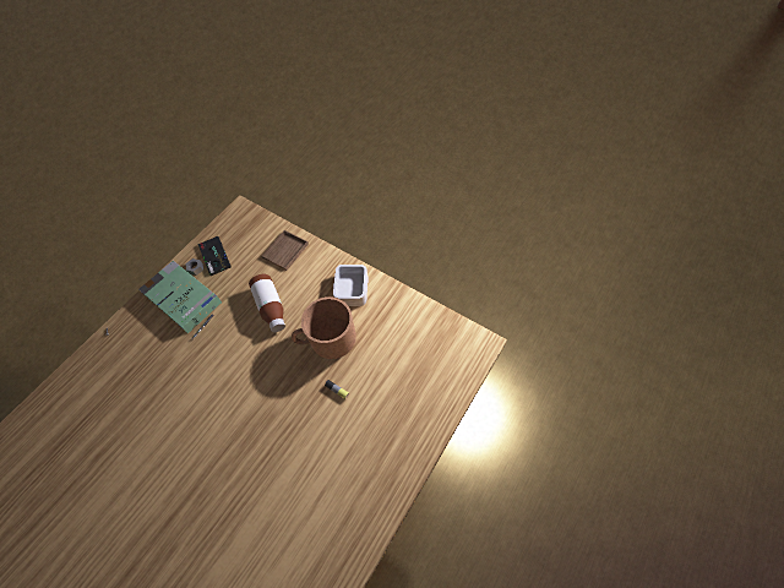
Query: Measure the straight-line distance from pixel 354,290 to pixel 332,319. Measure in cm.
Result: roughly 8 centimetres
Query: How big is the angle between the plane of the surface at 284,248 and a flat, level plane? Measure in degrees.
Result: roughly 0 deg
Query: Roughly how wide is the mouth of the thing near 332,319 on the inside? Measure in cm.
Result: roughly 9 centimetres
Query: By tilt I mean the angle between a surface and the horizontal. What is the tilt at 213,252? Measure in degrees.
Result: roughly 0 deg
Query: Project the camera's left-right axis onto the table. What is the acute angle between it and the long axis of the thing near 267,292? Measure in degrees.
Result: roughly 64 deg
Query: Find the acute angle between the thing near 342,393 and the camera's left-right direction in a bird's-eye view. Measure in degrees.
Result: roughly 33 deg
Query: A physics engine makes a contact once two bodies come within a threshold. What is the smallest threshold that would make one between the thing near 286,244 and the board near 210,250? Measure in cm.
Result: roughly 7 centimetres
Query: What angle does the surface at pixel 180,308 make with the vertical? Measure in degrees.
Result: roughly 90 deg
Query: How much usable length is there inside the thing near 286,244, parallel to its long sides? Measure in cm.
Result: roughly 8 centimetres
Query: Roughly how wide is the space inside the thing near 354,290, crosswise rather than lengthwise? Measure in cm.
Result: roughly 6 centimetres
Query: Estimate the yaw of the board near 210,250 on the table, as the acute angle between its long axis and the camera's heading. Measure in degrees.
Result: roughly 24 deg
